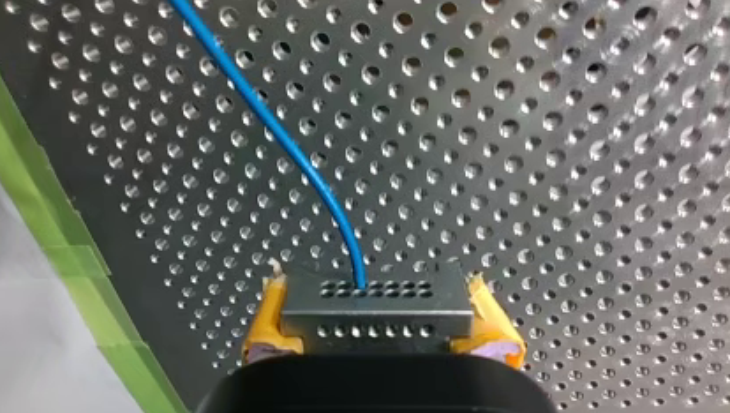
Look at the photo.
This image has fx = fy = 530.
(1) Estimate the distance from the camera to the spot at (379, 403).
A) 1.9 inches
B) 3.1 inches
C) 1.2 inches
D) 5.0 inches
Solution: B
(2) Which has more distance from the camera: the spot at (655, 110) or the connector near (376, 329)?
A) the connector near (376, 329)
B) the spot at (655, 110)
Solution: B
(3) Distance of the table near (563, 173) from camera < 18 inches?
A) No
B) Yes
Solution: B
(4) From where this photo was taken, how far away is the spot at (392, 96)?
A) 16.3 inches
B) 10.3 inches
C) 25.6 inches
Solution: B
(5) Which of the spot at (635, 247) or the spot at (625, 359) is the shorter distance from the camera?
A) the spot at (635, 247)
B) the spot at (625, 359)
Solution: A
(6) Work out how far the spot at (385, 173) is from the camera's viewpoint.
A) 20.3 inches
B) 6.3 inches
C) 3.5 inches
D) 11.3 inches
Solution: D
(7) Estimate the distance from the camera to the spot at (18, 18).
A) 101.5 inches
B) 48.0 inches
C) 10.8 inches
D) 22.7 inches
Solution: C
